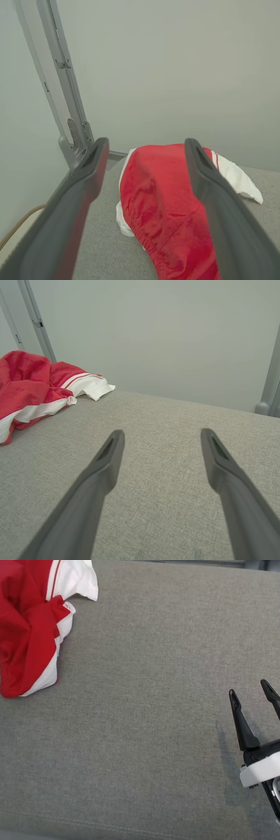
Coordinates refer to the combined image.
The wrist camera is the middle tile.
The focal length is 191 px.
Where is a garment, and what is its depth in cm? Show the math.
Position in the image: (23, 393)
Edges: (6, 354), (39, 420)
Size in the image = √((39 − 6)² + (420 − 354)²) = 74 px
True size ≈ 13.5 cm
Depth = focal length × true size ÷ size in the image = 191 × 13.5 ÷ 74 = 34.8 cm
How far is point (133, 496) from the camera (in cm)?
20.1
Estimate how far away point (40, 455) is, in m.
0.270
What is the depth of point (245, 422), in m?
0.309
